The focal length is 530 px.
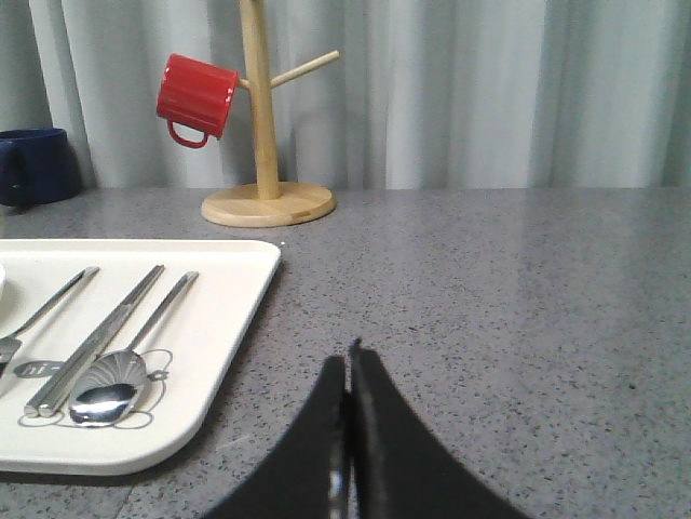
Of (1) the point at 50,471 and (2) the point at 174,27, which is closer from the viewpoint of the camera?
(1) the point at 50,471

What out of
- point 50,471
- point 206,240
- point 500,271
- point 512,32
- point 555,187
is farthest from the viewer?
point 555,187

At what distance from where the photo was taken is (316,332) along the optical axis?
0.343m

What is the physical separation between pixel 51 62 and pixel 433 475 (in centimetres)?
75.7

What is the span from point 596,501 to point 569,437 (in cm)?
3.7

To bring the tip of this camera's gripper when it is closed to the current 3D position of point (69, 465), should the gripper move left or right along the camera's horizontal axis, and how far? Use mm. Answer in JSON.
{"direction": "left", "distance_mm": 116}

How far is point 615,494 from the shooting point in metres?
0.218

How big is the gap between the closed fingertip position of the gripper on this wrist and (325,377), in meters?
0.018

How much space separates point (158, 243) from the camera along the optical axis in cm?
46.9

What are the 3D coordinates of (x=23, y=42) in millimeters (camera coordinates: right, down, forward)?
(-414, -265, 695)

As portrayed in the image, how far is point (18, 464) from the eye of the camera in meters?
0.225

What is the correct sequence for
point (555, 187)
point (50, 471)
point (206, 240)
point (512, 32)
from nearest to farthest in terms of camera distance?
1. point (50, 471)
2. point (206, 240)
3. point (512, 32)
4. point (555, 187)

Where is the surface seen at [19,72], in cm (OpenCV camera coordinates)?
(-42.1, -22.7, 70.1)

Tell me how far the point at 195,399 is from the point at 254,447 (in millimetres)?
50

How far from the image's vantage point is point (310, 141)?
65.9 centimetres

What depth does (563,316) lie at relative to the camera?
0.356 meters

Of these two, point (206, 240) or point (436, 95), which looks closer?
point (206, 240)

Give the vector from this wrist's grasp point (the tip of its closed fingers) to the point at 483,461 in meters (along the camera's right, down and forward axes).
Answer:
(0.059, 0.062, 0.120)

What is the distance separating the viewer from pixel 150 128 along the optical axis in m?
0.699

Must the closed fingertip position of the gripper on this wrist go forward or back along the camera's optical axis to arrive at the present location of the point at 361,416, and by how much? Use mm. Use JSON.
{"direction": "back", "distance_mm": 29}

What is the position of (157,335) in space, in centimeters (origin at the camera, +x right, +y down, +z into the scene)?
(-11.9, 5.7, 34.2)

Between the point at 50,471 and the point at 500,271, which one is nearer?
the point at 50,471

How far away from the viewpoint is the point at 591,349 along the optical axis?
318 mm

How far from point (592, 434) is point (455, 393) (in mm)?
66

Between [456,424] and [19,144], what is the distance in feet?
1.876

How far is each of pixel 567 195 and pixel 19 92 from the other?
70.5 cm

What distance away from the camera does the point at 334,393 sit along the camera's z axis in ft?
0.307
